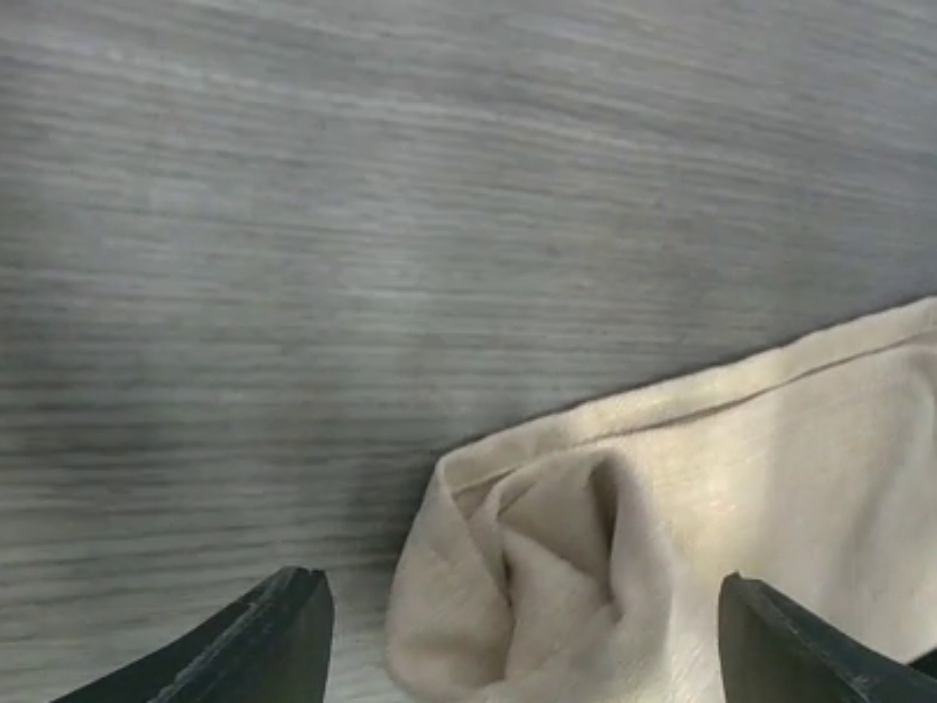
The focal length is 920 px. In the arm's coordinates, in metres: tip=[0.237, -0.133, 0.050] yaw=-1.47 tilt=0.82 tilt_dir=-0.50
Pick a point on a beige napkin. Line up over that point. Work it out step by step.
Beige napkin: at (821, 462)
Where the gripper would land: (428, 546)
Error right in the picture ≈ 0.114 m
Error up in the picture ≈ 0.005 m
Picture right, in the arm's axes = (cos(yaw), sin(yaw)) = (cos(-1.47), sin(-1.47)) = (0.101, -0.995)
Picture up, in the arm's axes = (-sin(yaw), cos(yaw)) = (0.995, 0.101)
Move = error right × picture right + error up × picture up = 0.114 × (0.101, -0.995) + 0.005 × (0.995, 0.101) = (0.016, -0.113) m
New position = tip + move = (0.237, -0.133) + (0.016, -0.113) = (0.253, -0.246) m
Distance to move = √(0.016² + (-0.113)²) = 0.114 m
Lined up to begin with (within 0.02 m)? 0.114 ≥ 0.02, so no
